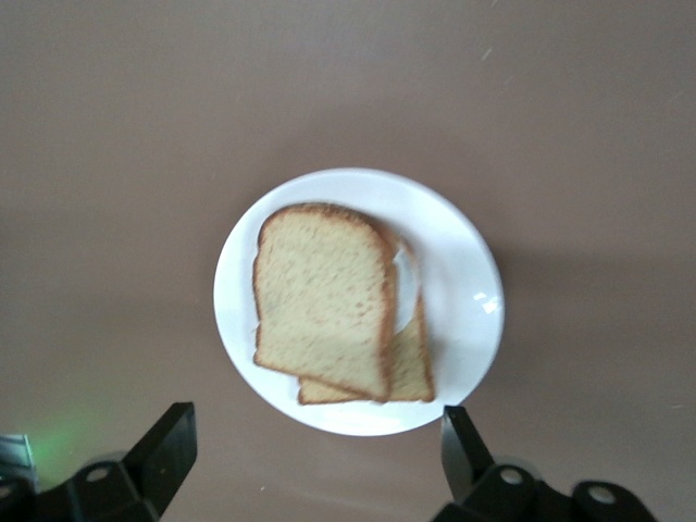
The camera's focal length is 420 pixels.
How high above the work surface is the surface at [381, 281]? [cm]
Its height is 4.1 centimetres.
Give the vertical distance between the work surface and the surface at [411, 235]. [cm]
Its height is 1.6 centimetres.
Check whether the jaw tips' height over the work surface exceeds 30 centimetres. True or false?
False.
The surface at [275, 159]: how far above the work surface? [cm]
It's 0.0 centimetres up.
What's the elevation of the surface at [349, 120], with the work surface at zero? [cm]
It's 0.0 centimetres up.
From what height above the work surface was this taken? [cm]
It's 32.9 centimetres up.
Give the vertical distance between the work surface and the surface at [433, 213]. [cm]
Its height is 2.9 centimetres.
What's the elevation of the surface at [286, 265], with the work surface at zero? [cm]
It's 3.5 centimetres up.
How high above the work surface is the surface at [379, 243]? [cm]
It's 3.7 centimetres up.
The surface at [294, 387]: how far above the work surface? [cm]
It's 2.8 centimetres up.
